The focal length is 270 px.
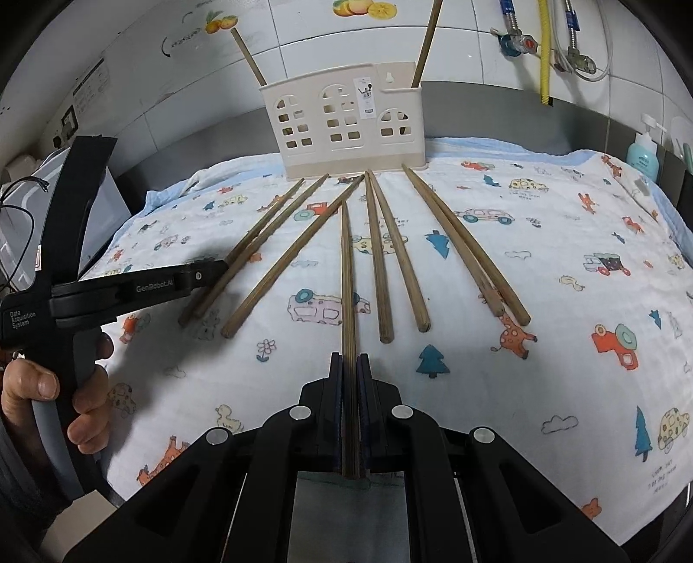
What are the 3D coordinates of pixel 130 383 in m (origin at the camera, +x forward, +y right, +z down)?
(0.144, -0.163, 0.067)

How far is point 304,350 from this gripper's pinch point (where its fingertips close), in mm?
30

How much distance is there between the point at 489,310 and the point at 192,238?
31.1 centimetres

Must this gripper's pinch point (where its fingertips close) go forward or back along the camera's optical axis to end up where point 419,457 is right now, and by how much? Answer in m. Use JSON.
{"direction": "back", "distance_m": 0.071}

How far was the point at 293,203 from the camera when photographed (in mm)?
273

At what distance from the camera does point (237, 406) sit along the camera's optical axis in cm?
12.6

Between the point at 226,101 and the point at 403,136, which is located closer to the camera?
the point at 403,136

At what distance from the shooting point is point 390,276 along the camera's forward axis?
17.4cm

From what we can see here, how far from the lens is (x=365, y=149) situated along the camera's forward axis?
0.954ft

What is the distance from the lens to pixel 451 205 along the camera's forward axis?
8.94 inches

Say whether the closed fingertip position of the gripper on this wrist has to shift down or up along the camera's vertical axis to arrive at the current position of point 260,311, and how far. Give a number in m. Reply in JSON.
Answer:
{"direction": "up", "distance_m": 0.025}

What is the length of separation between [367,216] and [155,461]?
9.86 inches

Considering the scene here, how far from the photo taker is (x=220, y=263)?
0.202 m

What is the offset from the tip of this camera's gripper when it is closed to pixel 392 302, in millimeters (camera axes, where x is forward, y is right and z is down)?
(29, 27, -32)

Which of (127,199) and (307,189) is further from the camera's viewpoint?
(127,199)

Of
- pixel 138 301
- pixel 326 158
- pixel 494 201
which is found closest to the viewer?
pixel 138 301

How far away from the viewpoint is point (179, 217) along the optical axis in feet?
1.152

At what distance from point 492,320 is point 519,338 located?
0.065 ft

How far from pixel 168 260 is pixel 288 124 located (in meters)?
0.220

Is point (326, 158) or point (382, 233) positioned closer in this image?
point (382, 233)

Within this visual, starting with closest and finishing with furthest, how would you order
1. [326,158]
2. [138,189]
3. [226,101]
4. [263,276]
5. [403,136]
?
[263,276]
[403,136]
[326,158]
[226,101]
[138,189]

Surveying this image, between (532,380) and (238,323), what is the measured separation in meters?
0.179

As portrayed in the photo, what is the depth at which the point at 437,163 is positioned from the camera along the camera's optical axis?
30.9cm

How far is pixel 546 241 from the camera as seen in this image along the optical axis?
0.172 meters

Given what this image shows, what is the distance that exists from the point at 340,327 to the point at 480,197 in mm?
197

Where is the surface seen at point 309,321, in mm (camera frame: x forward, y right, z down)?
(160, -22, 16)

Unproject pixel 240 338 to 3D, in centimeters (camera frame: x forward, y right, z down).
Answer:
(16.0, -6.7, 2.8)
